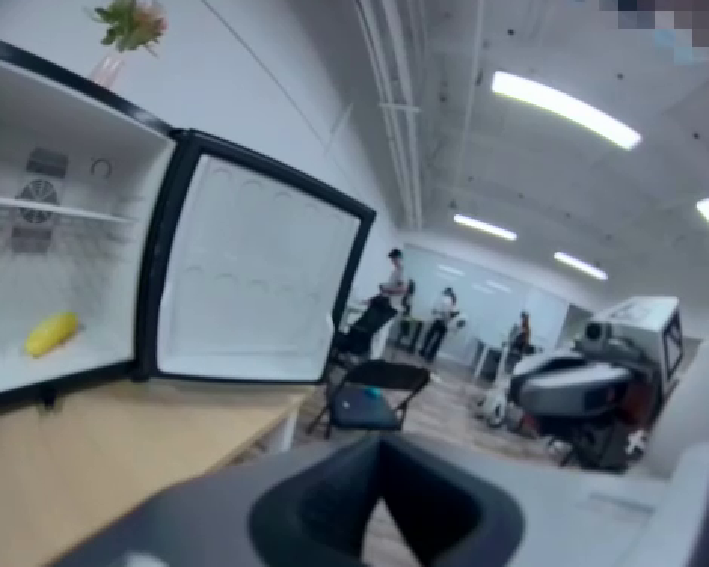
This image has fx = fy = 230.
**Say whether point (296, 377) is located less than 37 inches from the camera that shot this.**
yep

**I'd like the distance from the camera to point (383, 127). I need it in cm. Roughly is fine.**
Its depth is about 286 centimeters.

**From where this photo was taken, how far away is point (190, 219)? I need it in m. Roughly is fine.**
Estimated at 0.35 meters.

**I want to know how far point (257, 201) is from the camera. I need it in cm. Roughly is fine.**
I'd estimate 41 centimeters.

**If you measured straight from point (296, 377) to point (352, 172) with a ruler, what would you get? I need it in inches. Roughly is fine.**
It's about 99 inches.

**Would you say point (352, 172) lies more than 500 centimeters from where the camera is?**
nope

